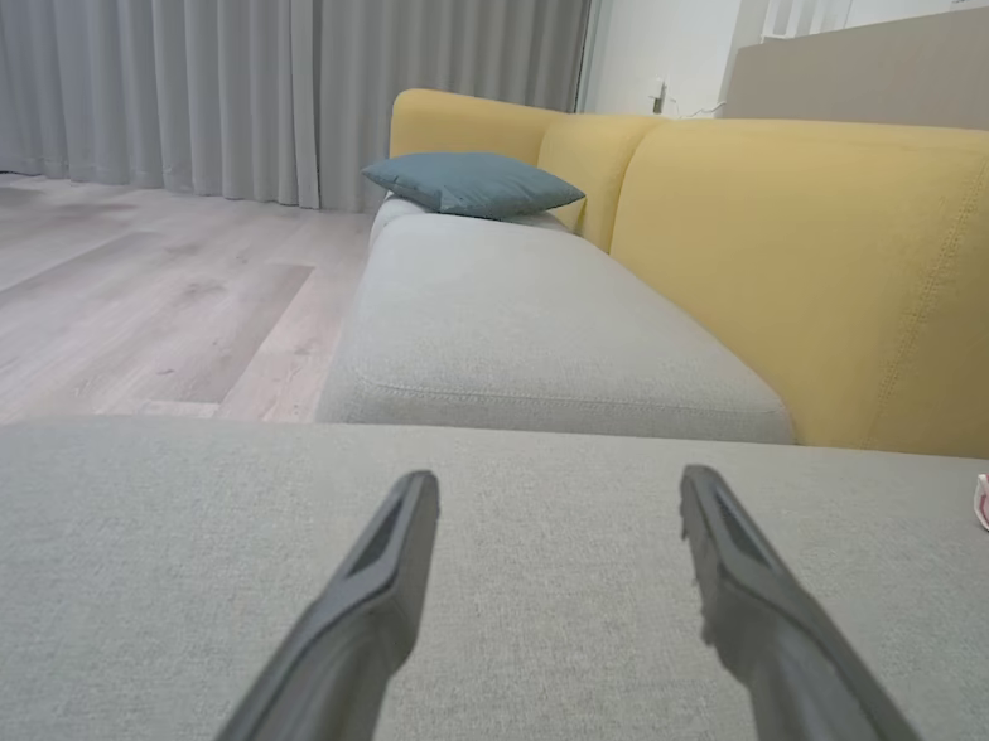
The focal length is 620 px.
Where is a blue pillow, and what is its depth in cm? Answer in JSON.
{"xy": [468, 185], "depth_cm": 165.4}
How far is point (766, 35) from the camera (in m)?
1.721
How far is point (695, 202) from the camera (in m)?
1.191
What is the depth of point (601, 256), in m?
1.393
